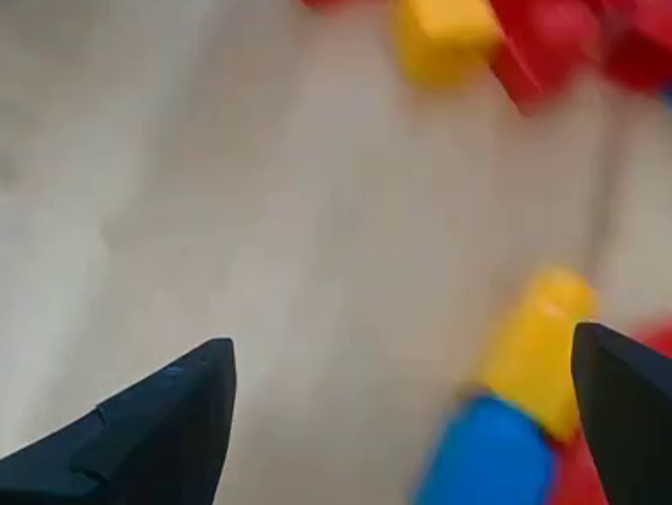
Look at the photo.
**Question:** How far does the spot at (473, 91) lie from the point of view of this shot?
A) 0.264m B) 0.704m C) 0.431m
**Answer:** A

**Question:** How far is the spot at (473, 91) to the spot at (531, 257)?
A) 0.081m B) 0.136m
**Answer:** A

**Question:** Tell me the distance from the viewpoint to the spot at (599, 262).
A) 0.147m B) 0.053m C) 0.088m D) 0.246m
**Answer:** D

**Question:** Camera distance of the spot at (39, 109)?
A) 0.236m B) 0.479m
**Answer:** A

